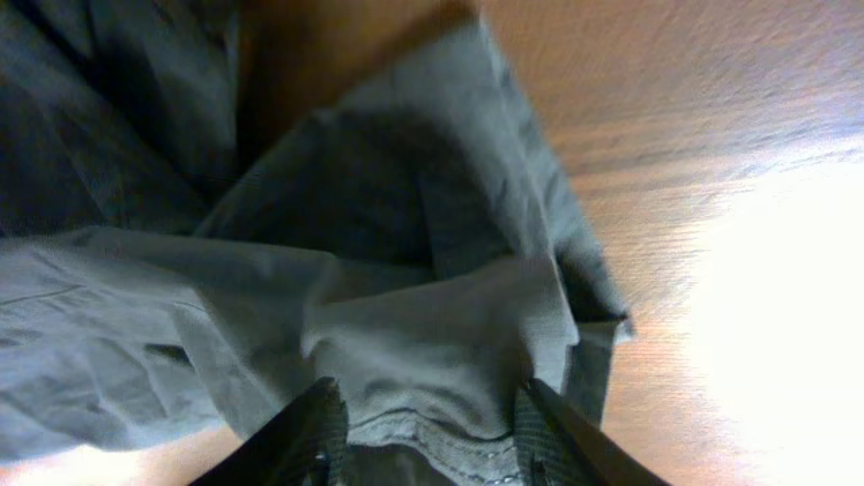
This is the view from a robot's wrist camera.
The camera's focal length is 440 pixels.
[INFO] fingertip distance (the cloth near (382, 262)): 0.108 m
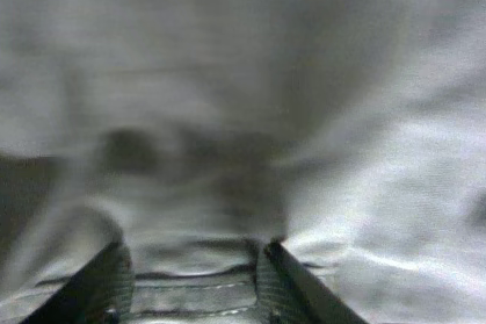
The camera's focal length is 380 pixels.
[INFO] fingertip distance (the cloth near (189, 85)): 0.045 m
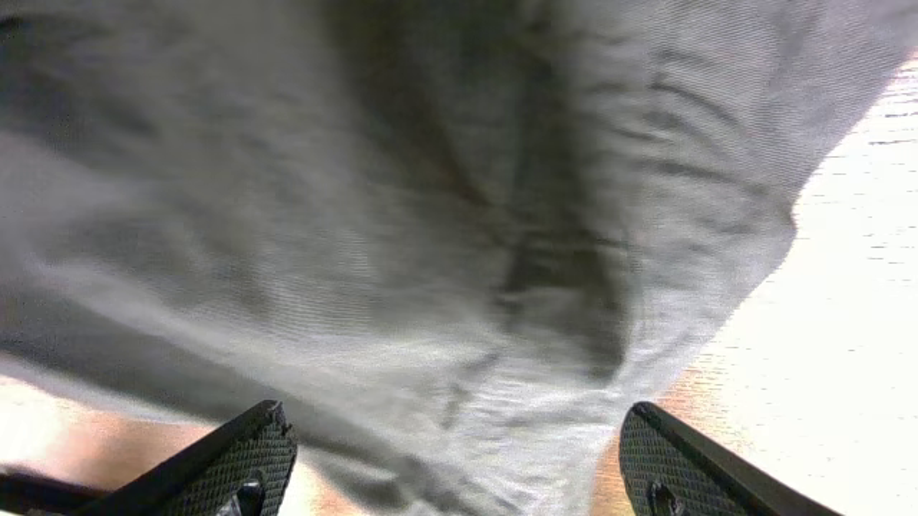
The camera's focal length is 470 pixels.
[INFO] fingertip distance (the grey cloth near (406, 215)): 0.069 m
